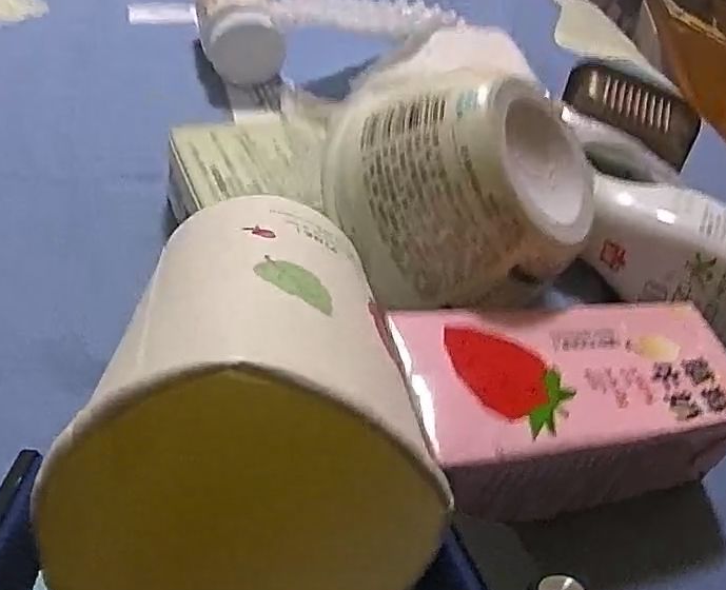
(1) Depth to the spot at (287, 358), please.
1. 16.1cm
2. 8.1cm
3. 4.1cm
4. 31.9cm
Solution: 2. 8.1cm
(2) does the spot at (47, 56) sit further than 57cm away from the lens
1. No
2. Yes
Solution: 1. No
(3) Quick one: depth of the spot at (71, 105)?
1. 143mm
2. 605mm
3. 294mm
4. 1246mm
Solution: 3. 294mm
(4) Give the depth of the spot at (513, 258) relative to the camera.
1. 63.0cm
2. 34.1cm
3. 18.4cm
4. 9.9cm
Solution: 3. 18.4cm
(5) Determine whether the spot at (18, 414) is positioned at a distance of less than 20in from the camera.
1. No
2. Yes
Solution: 2. Yes
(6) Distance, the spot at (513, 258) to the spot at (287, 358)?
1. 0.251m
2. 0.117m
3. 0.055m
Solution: 2. 0.117m
